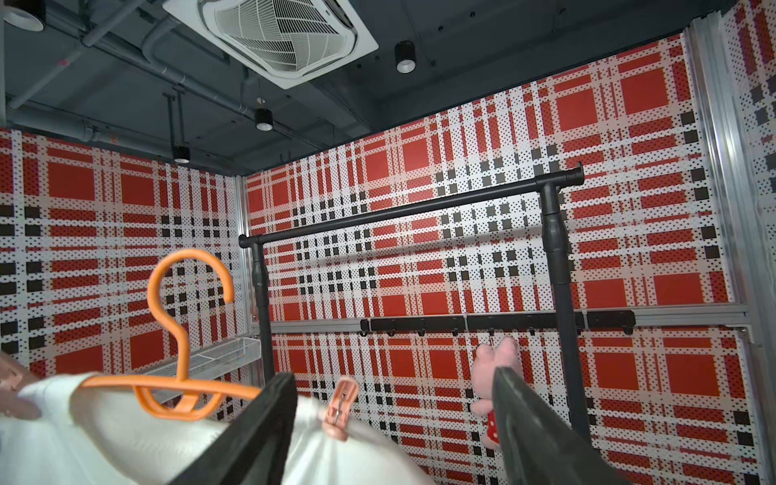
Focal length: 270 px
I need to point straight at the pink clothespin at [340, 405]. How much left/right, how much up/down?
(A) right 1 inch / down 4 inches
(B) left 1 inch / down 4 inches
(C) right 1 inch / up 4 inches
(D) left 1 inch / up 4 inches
(B)
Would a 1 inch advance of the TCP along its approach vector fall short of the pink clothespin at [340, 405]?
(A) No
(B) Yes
(B)
